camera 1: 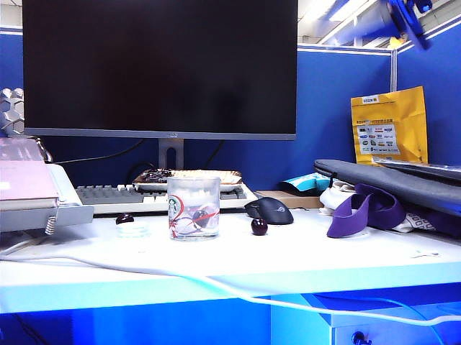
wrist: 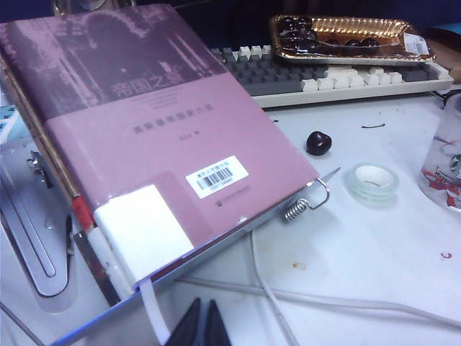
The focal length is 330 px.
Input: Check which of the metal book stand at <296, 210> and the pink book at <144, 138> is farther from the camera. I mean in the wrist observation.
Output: The metal book stand.
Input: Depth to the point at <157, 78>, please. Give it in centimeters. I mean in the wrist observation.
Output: 25.0 cm.
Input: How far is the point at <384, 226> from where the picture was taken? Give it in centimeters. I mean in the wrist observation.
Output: 29.2 cm.
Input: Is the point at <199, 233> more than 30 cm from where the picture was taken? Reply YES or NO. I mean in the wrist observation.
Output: NO.
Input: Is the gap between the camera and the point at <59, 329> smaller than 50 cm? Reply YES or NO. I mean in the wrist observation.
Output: YES.
